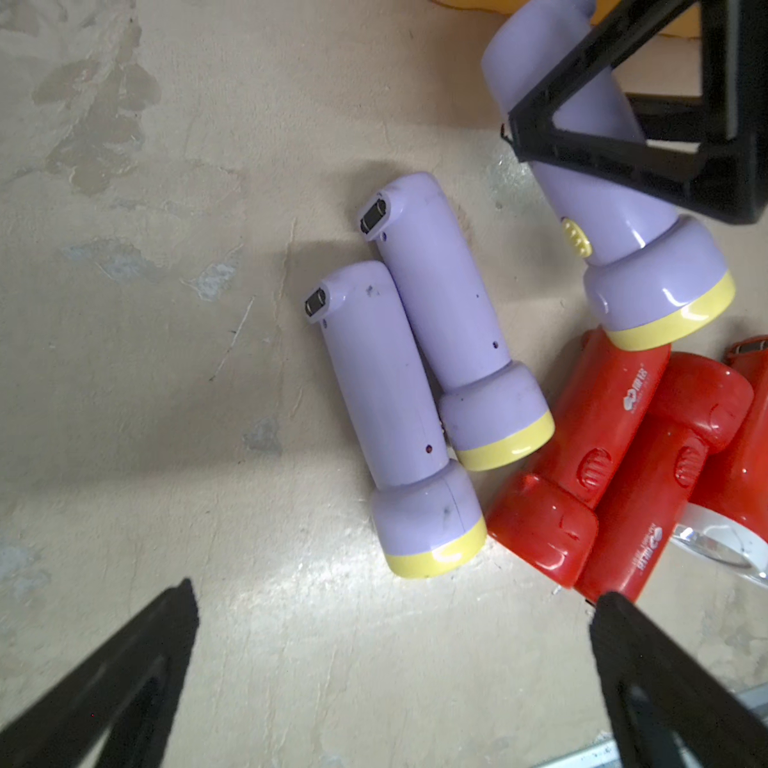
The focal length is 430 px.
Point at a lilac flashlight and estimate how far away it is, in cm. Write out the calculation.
Position in the image: (495, 409)
Edges: (394, 181), (514, 461)
Apparent span = √((514 - 394)² + (461 - 181)²) = 305 px
True span ≈ 11.7 cm
Distance from the camera = focal length · true span / apparent span = 430 · 11.7 / 305 = 16.5 cm
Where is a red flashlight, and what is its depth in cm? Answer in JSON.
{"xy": [538, 518], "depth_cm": 18.0}
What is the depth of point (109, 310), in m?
0.180
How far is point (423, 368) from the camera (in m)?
0.178
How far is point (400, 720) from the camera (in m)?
0.202
